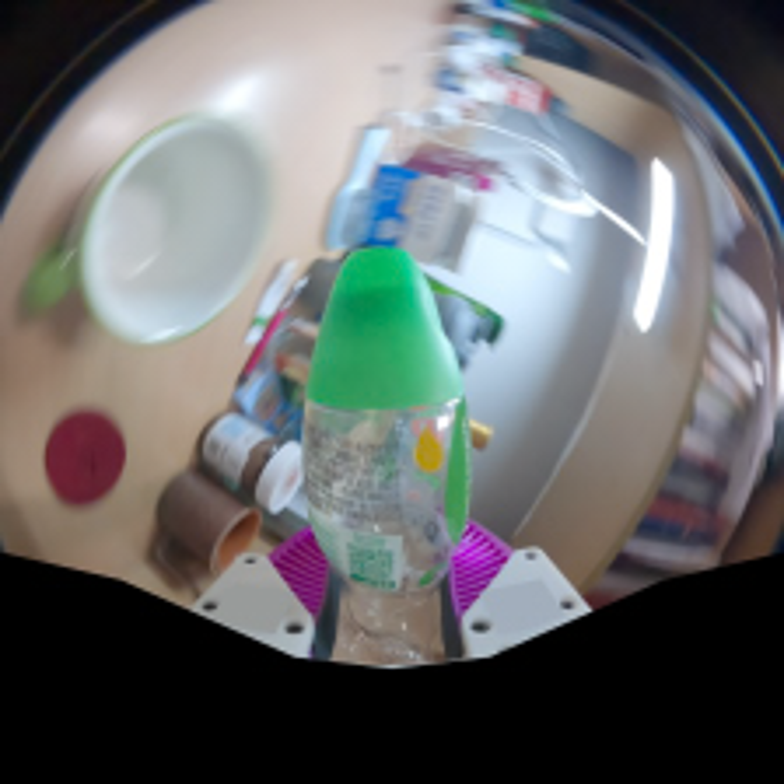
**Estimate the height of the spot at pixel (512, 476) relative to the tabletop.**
around 417 millimeters

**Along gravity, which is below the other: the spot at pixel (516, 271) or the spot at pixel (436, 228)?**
the spot at pixel (436, 228)

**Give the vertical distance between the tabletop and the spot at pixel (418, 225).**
around 87 millimeters

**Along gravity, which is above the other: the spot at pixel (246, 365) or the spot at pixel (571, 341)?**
the spot at pixel (571, 341)

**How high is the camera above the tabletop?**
around 206 millimeters

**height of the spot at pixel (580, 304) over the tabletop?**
around 396 millimeters

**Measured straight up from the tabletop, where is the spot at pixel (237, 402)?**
around 0 millimeters

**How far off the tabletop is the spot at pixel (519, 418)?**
around 368 millimeters

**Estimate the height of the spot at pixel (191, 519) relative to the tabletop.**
around 49 millimeters

